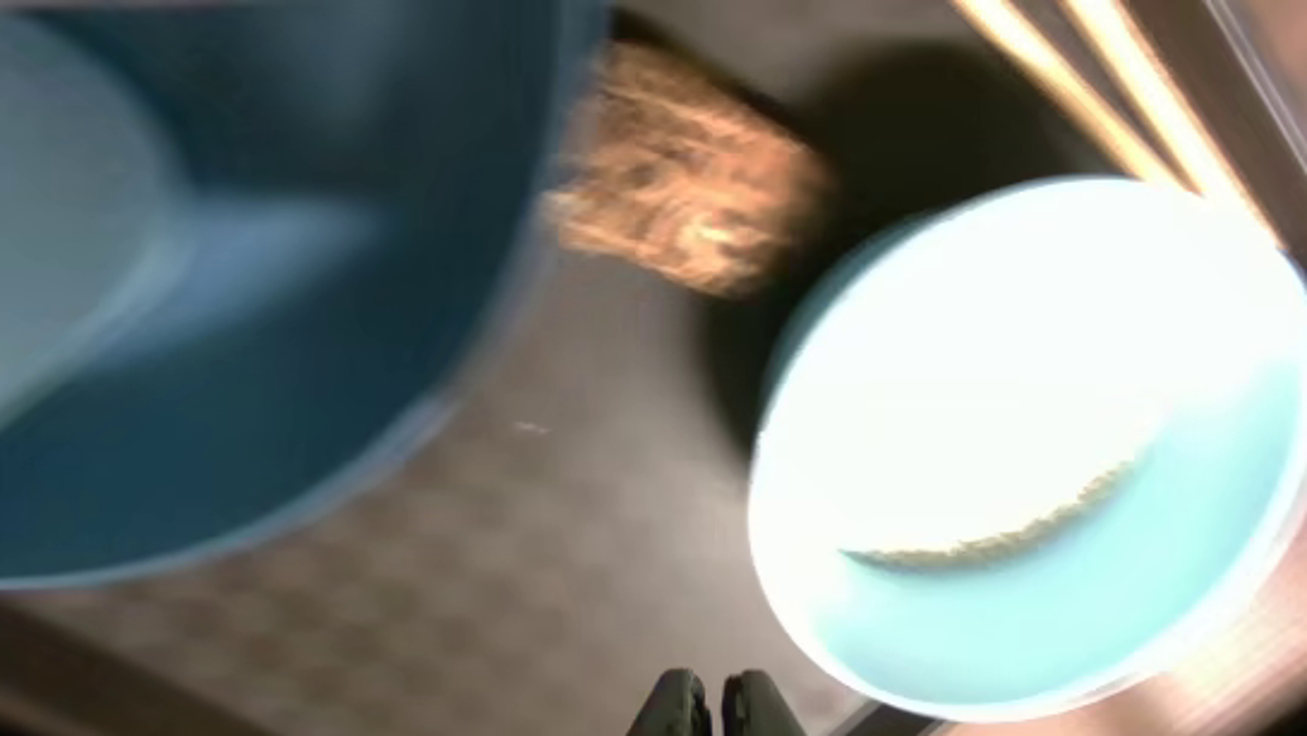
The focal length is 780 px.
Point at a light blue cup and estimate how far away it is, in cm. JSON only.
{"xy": [986, 643], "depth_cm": 19.3}
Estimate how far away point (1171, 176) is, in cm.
18.3
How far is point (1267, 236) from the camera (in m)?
0.191
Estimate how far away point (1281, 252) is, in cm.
19.4
